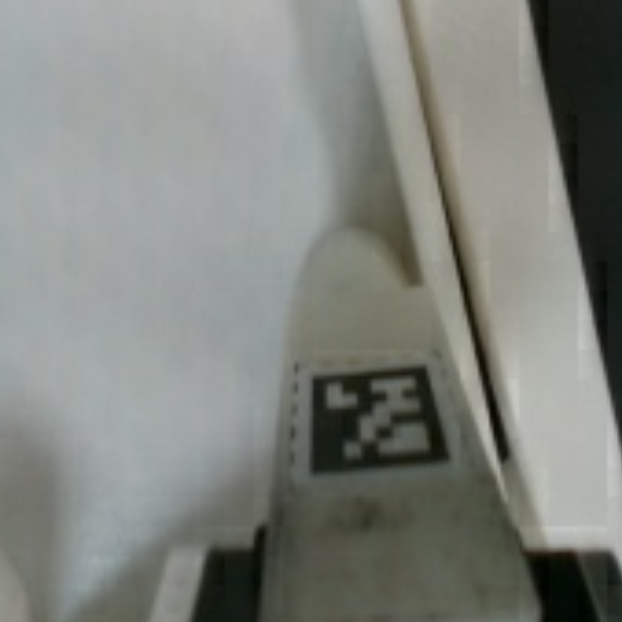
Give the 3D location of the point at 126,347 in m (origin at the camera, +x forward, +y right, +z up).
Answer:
(0.154, -0.047, -0.005)

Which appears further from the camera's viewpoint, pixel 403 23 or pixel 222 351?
pixel 222 351

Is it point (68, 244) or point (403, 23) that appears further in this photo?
point (68, 244)

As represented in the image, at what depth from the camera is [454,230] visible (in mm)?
122

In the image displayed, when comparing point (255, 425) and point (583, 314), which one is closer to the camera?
point (583, 314)

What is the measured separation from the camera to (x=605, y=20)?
5.51 inches

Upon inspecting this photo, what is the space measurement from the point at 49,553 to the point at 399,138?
11.5 centimetres

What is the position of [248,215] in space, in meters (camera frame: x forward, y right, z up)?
(0.147, -0.016, 0.014)

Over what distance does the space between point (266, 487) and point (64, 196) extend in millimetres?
66

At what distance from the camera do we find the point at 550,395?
0.425 ft

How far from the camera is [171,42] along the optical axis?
0.457ft

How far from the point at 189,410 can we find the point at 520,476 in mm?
85

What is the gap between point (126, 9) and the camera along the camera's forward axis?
0.138m

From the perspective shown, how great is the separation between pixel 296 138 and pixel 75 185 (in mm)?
54

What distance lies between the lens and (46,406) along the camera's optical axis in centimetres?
15.6

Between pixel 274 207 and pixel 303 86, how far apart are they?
0.74 inches

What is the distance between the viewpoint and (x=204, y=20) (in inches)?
5.44

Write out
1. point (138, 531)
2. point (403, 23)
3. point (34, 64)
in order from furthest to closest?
point (138, 531), point (34, 64), point (403, 23)

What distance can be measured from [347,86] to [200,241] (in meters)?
0.043

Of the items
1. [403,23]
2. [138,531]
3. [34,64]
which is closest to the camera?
[403,23]

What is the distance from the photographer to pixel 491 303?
0.125m

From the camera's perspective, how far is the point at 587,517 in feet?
0.447

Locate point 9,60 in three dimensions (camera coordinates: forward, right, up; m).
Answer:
(0.140, -0.070, 0.033)
